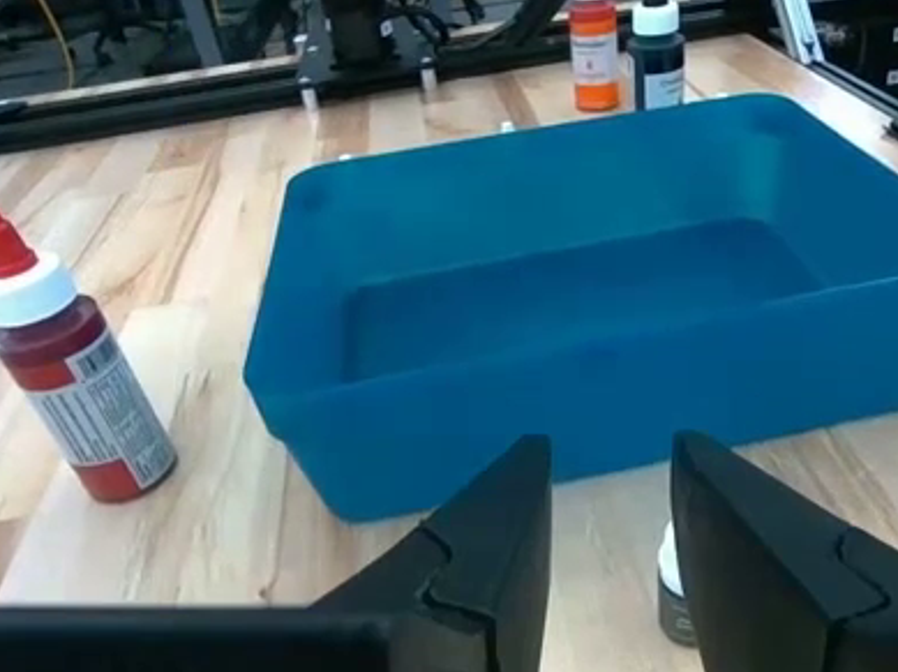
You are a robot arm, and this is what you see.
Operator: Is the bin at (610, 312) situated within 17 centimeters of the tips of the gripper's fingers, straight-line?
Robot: nope
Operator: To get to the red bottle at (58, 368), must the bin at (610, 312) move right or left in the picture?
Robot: left
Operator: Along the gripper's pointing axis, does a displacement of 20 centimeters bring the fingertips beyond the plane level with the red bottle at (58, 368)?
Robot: yep
